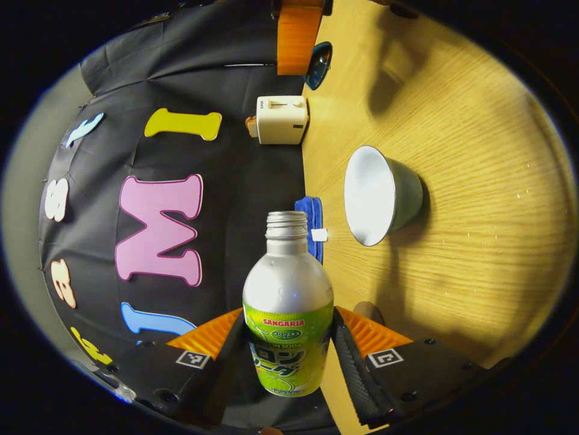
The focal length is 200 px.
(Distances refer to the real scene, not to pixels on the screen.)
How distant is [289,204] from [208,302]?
41.8cm

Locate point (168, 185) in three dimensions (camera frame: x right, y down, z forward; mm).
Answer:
(-368, -112, 499)

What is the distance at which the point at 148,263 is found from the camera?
16.80 inches

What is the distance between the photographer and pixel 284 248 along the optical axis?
0.386 ft

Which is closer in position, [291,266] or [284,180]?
[291,266]

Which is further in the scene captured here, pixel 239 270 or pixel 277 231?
pixel 239 270

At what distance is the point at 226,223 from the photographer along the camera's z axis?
534 millimetres

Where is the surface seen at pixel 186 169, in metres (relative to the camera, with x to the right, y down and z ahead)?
(-0.325, -0.175, 0.533)

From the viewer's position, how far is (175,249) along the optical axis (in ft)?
1.515

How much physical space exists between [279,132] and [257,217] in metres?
0.311

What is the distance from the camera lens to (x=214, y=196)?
0.541m

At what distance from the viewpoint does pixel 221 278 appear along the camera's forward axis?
48.9cm

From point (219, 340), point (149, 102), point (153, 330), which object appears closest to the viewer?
point (219, 340)

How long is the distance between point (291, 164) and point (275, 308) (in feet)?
1.993

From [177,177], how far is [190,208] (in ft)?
0.436

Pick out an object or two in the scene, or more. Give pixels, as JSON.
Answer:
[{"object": "teacup", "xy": [382, 194]}, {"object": "water bottle", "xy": [287, 314]}]

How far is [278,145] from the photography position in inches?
25.66

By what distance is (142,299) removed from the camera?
1.306 feet
